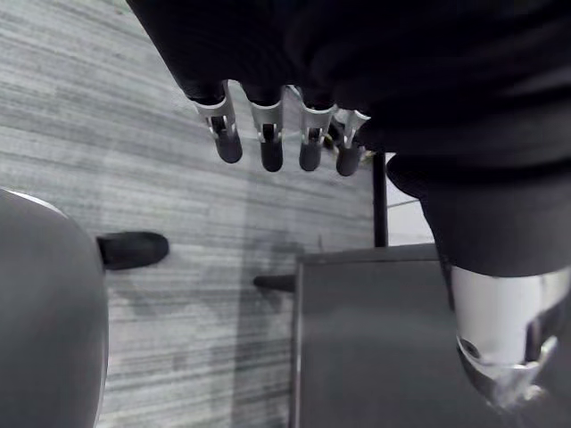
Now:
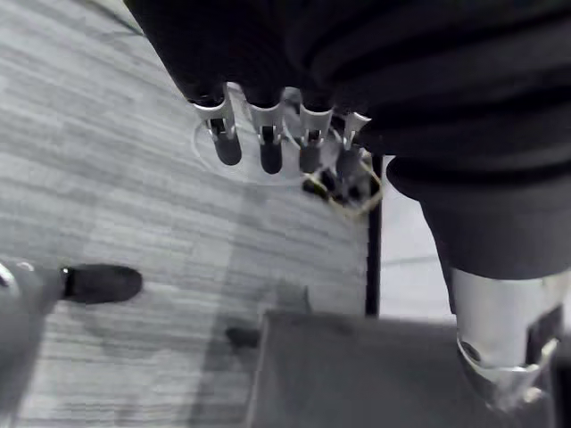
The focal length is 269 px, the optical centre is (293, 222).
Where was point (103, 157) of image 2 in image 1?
[103, 122]
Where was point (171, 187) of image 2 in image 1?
[178, 149]
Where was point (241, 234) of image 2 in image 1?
[252, 190]
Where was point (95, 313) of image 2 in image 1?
[130, 277]
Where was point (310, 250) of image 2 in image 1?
[319, 200]
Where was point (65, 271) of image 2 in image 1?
[96, 241]
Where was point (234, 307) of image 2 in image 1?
[256, 259]
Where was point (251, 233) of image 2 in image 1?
[262, 188]
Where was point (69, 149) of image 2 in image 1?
[67, 117]
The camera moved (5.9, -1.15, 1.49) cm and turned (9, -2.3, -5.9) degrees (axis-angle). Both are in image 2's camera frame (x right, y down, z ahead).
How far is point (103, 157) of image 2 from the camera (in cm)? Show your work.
In image 1: (103, 122)
Lens distortion: small
Without the rotation = (103, 122) rotated by (-9, 2.3, 5.9) degrees = (136, 153)
Shift in x = 136 - 103 = 33 px
Pixels from centre = 136 - 293 = -157 px
Depth = (focal length * move right - pixels from centre * move ahead) / shift = (269 * 5.9 - (-157) * 1.49) / 33 = (1587.1 - (-233.93)) / 33 = 1821.03 / 33 = 55.2 cm
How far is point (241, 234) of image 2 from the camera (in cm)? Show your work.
In image 1: (252, 190)
Lens distortion: small
Without the rotation = (252, 190) rotated by (-9, 2.3, 5.9) degrees = (265, 229)
Shift in x = 265 - 241 = 24 px
Pixels from centre = 265 - 293 = -28 px
Depth = (focal length * move right - pixels from centre * move ahead) / shift = (269 * 5.9 - (-28) * 1.49) / 24 = (1587.1 - (-41.72)) / 24 = 1628.82 / 24 = 67.9 cm
